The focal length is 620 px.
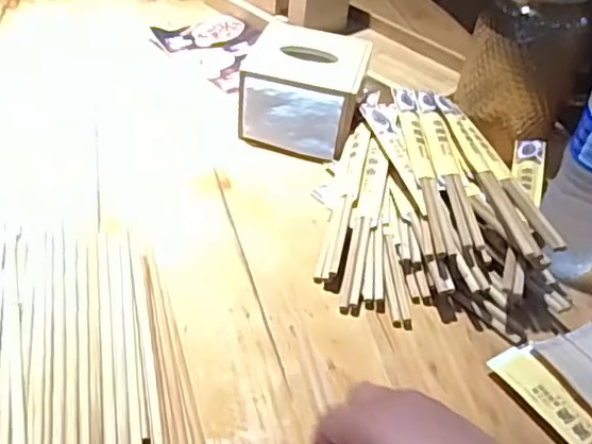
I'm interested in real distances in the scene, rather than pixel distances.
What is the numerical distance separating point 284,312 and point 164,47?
47.8 cm

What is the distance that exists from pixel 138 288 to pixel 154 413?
11.3 centimetres

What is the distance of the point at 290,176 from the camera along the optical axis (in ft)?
2.084

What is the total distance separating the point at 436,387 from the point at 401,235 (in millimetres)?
144

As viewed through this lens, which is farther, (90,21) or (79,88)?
(90,21)

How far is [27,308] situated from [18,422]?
0.308ft

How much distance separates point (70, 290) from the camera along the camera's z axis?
46.2 cm

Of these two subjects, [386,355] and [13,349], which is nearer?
[13,349]

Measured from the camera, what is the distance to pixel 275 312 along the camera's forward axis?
0.495 meters

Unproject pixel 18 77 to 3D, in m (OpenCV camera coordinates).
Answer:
(-0.336, -0.176, 0.745)

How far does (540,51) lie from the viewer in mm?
725

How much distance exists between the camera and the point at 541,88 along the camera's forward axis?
74.1cm

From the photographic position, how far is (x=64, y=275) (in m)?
0.472

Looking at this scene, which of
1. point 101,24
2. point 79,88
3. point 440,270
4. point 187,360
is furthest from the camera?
point 101,24

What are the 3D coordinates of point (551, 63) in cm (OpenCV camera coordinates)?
(29.5, -18.4, 71.4)

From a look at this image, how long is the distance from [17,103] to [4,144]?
0.090m

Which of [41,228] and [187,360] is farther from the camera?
[41,228]

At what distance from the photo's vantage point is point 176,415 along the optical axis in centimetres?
41.4

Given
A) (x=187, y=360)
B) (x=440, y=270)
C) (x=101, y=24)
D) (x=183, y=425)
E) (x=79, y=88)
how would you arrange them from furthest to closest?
(x=101, y=24) → (x=79, y=88) → (x=440, y=270) → (x=187, y=360) → (x=183, y=425)

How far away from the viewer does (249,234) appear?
1.853 ft

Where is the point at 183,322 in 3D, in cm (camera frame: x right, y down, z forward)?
(-8.7, 7.8, 47.8)

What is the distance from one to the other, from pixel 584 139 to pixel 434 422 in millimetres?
275

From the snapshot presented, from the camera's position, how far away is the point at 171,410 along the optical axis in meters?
0.415
